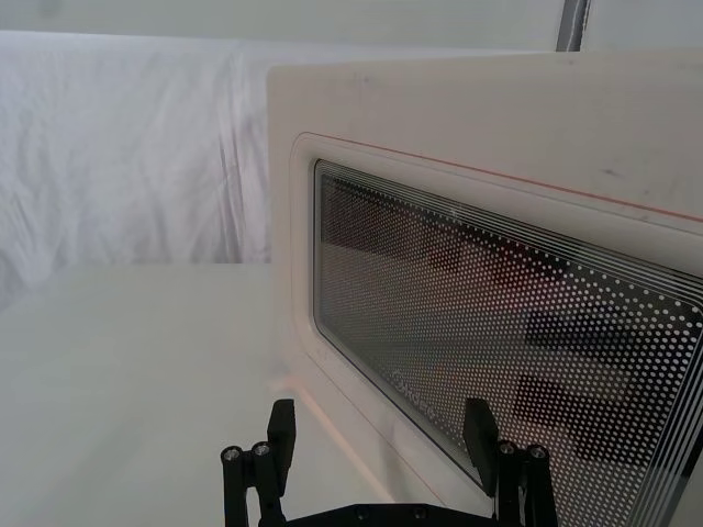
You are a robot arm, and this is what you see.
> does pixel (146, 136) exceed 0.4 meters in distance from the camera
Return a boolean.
true
